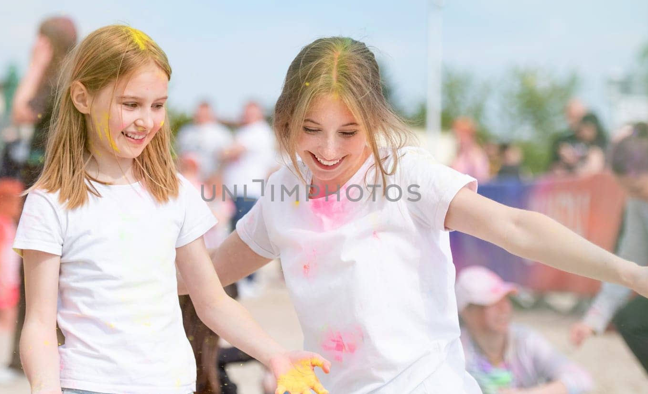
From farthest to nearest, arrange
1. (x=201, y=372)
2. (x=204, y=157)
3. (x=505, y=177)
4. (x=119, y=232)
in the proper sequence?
(x=505, y=177) → (x=204, y=157) → (x=201, y=372) → (x=119, y=232)

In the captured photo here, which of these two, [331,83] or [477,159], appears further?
[477,159]

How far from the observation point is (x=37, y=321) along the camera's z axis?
1.28 metres

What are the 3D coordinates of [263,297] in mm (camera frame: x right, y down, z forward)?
(-257, 425, 3136)

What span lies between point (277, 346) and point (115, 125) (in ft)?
1.69

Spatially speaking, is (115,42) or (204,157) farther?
(204,157)

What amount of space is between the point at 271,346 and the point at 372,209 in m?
0.33

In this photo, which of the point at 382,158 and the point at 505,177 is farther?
the point at 505,177

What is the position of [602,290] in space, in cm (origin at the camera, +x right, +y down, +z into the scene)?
(107, 36, 289)

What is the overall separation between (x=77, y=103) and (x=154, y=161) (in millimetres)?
183

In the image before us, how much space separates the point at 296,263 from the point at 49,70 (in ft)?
5.19

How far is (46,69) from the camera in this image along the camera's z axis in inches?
105

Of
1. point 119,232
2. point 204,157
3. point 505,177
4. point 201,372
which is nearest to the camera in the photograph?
point 119,232

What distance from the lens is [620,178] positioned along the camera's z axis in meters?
3.33

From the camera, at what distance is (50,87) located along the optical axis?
7.74 feet

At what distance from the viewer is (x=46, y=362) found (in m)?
1.25

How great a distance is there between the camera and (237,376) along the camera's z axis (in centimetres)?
328

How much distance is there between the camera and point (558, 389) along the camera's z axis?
2.29 m

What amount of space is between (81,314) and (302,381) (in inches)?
16.1

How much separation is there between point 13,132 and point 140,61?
5.93 feet

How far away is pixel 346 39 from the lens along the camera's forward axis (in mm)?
1529

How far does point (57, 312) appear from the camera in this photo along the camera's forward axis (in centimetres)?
134

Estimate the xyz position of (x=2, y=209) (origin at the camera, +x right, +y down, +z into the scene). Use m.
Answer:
(-1.27, 0.05, 2.91)
